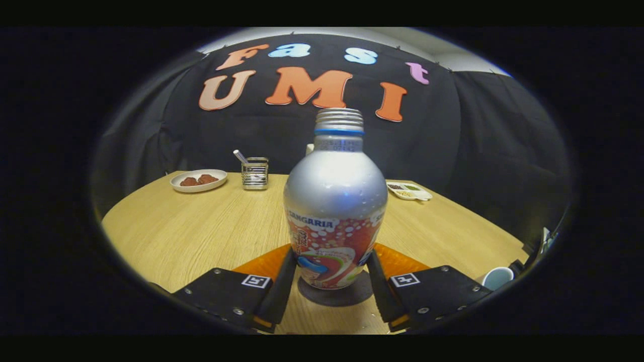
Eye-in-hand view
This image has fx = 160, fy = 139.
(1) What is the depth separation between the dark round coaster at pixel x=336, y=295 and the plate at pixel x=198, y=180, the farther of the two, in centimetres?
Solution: About 26.5 centimeters.
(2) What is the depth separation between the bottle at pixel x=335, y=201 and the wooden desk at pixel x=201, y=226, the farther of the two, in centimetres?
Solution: About 15.4 centimeters.
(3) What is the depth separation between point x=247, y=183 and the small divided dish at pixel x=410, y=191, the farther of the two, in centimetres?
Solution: About 12.8 centimeters.
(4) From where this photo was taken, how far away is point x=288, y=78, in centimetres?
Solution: About 56.3 centimeters.
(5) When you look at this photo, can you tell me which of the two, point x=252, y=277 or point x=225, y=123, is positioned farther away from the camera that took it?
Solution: Point x=225, y=123.
